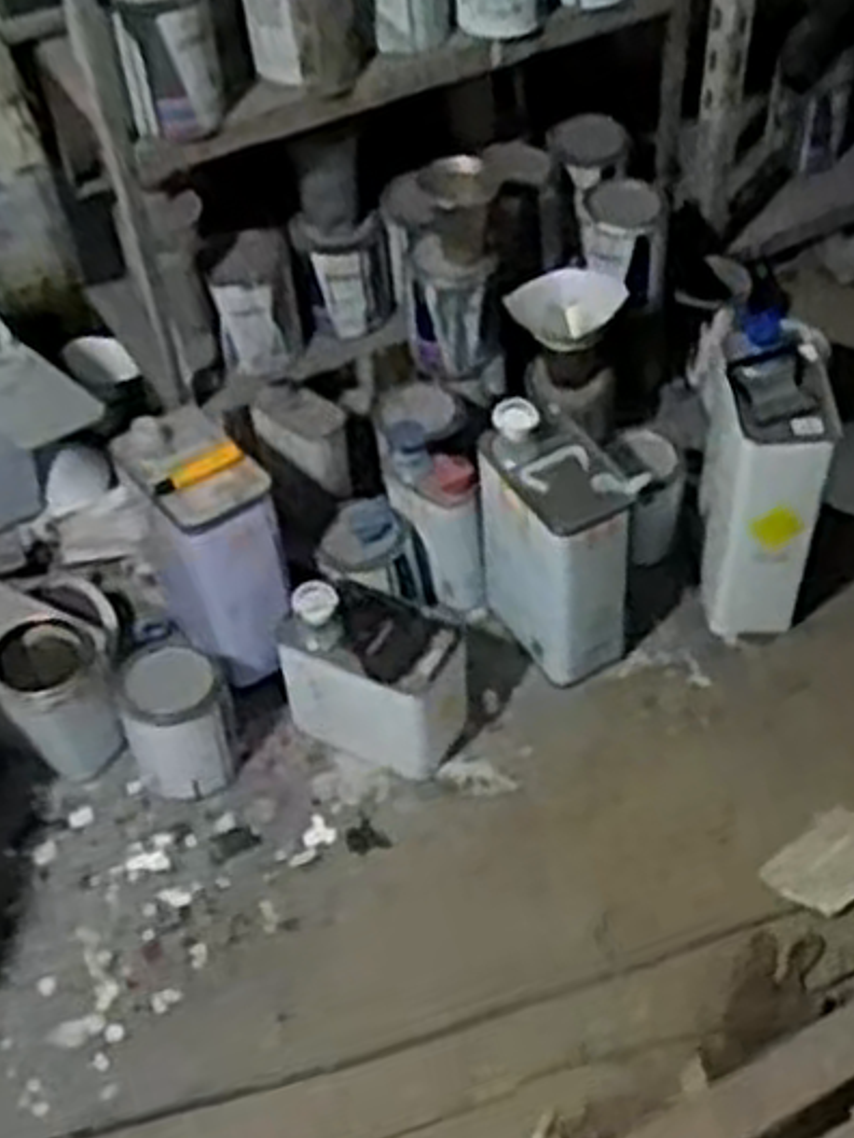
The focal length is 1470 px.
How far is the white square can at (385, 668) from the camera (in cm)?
158.0
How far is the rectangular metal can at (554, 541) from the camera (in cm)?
161.8
